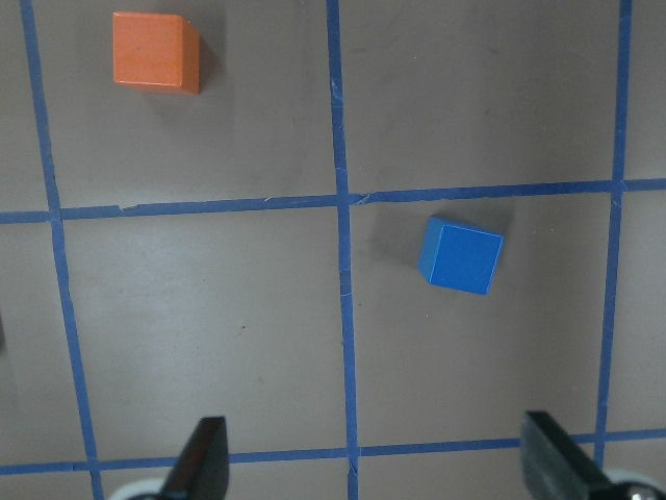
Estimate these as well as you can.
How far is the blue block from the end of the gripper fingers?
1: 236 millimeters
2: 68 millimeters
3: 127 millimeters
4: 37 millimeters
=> 1: 236 millimeters
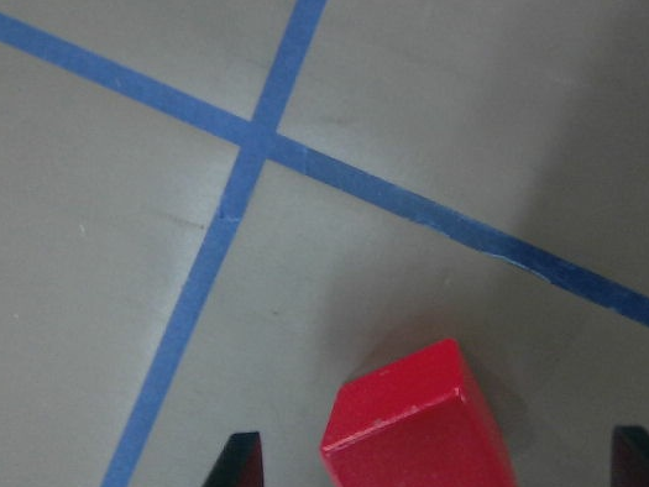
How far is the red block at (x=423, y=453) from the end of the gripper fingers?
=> 15 millimeters
